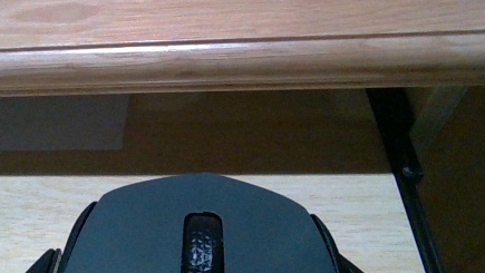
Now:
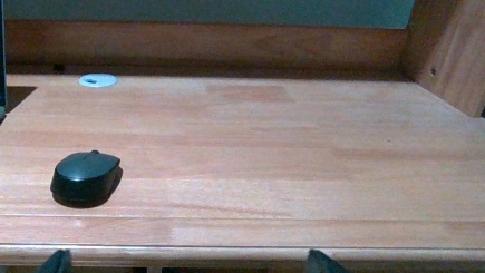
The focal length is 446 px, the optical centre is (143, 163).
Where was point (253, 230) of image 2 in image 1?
out of view
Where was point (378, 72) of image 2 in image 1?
out of view
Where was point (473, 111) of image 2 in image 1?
out of view
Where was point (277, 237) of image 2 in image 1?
out of view
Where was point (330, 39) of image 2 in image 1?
out of view
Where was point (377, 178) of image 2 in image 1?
out of view
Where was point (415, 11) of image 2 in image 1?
out of view
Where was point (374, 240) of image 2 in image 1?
out of view
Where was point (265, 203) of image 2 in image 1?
out of view
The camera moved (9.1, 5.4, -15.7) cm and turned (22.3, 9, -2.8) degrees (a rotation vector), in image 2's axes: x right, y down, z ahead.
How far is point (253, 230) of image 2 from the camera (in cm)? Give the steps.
Match in image 1: out of view, so can't triangulate
Estimated depth ≈ 40.9 cm
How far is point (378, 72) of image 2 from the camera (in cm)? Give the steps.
Match in image 1: out of view, so can't triangulate
Estimated depth ≈ 80.4 cm
